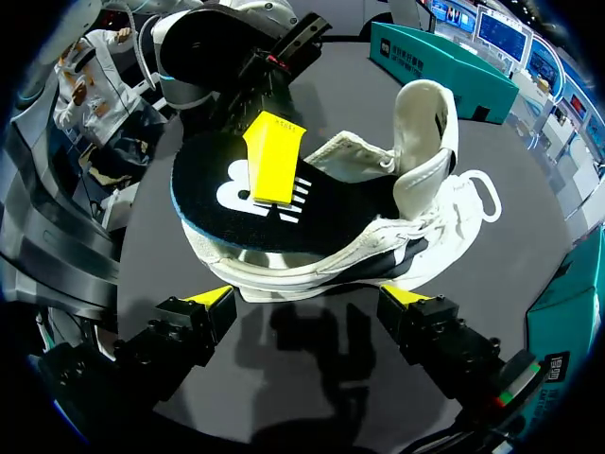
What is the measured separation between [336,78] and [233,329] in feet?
1.738

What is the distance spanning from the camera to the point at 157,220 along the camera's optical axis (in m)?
0.251

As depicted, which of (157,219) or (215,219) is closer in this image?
(215,219)

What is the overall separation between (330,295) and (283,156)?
14.9cm

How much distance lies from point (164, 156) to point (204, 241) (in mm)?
348

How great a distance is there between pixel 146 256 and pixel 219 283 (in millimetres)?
141

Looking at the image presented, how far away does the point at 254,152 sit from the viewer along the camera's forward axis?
0.280 ft

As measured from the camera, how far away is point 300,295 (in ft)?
0.589

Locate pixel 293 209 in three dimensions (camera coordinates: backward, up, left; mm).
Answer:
(-98, 4, 7)

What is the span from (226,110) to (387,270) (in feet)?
0.561

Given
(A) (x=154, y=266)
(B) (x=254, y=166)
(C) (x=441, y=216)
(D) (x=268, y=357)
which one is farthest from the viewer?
(A) (x=154, y=266)

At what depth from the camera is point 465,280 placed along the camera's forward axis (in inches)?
6.81

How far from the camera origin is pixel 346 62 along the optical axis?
45.6 centimetres

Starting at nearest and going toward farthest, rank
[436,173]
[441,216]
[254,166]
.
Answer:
1. [436,173]
2. [254,166]
3. [441,216]

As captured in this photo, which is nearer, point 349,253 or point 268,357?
point 349,253

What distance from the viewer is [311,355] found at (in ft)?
0.527

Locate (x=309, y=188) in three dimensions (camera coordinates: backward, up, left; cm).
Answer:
(-10.8, 1.6, -0.1)

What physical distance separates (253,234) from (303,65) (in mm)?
114

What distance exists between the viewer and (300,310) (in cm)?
18.4

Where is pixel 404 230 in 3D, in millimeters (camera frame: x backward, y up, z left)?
(-105, -7, -55)

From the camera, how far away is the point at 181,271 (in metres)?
0.210

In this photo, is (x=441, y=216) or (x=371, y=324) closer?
(x=441, y=216)

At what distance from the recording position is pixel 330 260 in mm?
107
